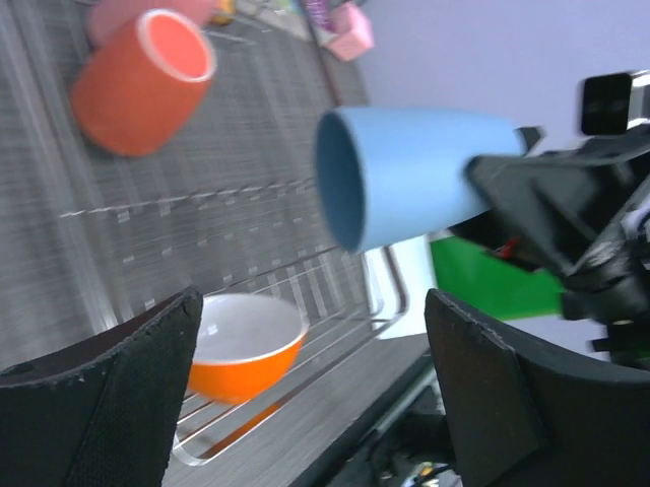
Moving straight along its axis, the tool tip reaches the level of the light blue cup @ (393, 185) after 5.9 cm.
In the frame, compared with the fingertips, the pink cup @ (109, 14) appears higher.
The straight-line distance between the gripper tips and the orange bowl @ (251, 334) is 20.4 cm.
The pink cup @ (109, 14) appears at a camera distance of 33.3 cm.
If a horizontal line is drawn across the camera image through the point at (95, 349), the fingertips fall above it.
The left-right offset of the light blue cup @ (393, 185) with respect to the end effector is 3.5 cm to the right.
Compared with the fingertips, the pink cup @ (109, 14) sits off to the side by 17.8 cm to the left.
